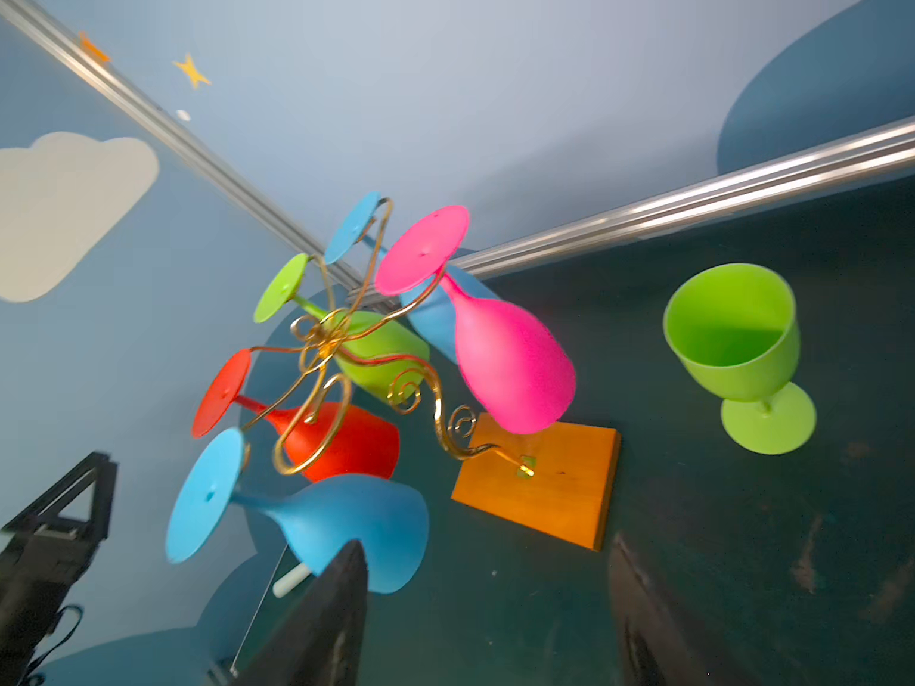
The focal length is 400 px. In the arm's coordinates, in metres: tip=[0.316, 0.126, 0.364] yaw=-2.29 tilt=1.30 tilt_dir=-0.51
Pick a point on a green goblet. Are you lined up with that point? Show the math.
Green goblet: at (728, 316)
Spot straight below the gripper: (759, 681)
Gap right in the picture ≈ 0.092 m (measured parallel to the ground, though from here the point appears left of the landing spot)
Gap up in the picture ≈ 0.209 m
Picture right, in the arm's axes = (cos(yaw), sin(yaw)) = (cos(-2.29), sin(-2.29)) = (-0.659, -0.752)
Picture up, in the arm's axes = (-sin(yaw), cos(yaw)) = (0.752, -0.659)
Move = gap right · picture right + gap up · picture up = 0.092 · (-0.659, -0.752) + 0.209 · (0.752, -0.659) = (0.097, -0.207) m
Goal = tip + move = (0.316, 0.126) + (0.097, -0.207) = (0.413, -0.081) m
Length of the move = √(0.097² + (-0.207)²) = 0.229 m
Lined up (within 0.02 m)? 0.229 ≥ 0.02, so no
